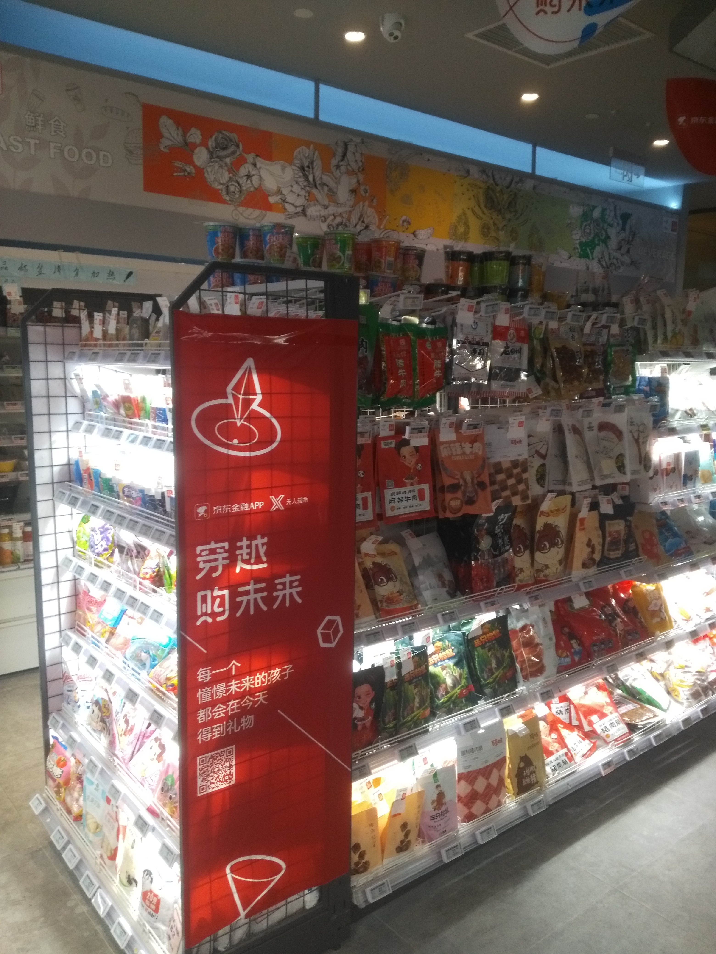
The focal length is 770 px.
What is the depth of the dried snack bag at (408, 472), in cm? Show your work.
Edge pixels: (400, 421), (406, 521)
True size ≈ 26.7 cm
Size in pixels = √((406 - 400)² + (521 - 421)²) = 100 px
Depth = focal length × true size / size in pixels = 770 × 26.7 / 100 = 205.6 cm
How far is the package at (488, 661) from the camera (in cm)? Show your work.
Edge pixels: (485, 622), (498, 696)
True size ≈ 23.8 cm
Size in pixels = √((498 - 485)² + (696 - 622)²) = 75 px
Depth = focal length × true size / size in pixels = 770 × 23.8 / 75 = 244.3 cm
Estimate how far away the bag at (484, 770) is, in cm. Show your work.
Edge pixels: (500, 719), (461, 822)
True size ≈ 32.3 cm
Size in pixels = √((500 - 461)² + (822 - 719)²) = 110 px
Depth = focal length × true size / size in pixels = 770 × 32.3 / 110 = 226.1 cm
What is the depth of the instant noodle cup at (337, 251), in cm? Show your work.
Edge pixels: (339, 230), (339, 271)
True size ≈ 12.5 cm
Size in pixels = 271 - 230 = 41 px
Depth = focal length × true size / size in pixels = 770 × 12.5 / 41 = 234.8 cm
